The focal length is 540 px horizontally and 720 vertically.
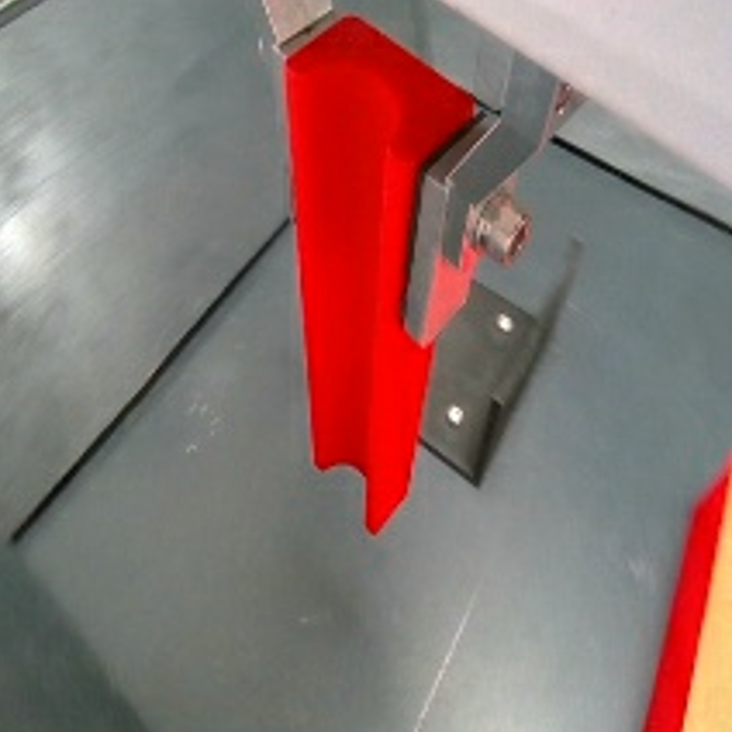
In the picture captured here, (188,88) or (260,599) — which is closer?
(260,599)

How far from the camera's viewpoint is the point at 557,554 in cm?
34.3

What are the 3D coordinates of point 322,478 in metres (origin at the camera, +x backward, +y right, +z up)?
(-0.364, -0.029, -0.057)

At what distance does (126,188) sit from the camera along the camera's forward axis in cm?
38.6

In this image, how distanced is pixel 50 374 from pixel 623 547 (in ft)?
1.246

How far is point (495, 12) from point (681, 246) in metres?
0.463

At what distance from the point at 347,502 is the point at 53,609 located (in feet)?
0.602

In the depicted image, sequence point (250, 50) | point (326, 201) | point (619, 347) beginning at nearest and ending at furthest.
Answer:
point (326, 201), point (619, 347), point (250, 50)

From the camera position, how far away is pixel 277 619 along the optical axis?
321 millimetres

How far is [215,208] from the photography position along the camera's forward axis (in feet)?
1.401

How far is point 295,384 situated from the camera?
1.306 feet

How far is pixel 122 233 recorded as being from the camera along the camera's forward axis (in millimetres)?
382

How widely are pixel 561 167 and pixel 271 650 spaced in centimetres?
40.8

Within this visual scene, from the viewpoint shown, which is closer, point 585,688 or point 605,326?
point 585,688

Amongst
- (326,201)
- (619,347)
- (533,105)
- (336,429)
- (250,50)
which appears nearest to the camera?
(533,105)

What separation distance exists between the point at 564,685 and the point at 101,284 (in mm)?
352

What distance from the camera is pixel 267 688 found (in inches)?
11.94

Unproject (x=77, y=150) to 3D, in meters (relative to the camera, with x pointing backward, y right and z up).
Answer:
(-0.369, -0.204, 0.115)

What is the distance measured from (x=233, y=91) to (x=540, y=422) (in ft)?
1.033

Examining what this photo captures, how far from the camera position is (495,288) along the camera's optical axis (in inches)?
17.46

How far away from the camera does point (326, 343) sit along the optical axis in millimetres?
191

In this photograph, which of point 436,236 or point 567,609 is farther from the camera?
point 567,609

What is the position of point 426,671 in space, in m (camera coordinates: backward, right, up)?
(-0.310, 0.034, -0.130)
